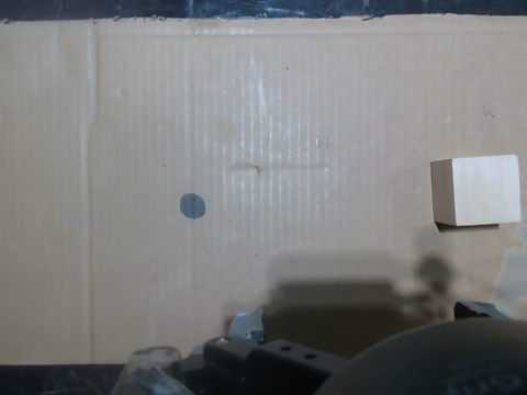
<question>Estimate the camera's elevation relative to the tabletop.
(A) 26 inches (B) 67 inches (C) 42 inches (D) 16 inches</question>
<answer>(D) 16 inches</answer>
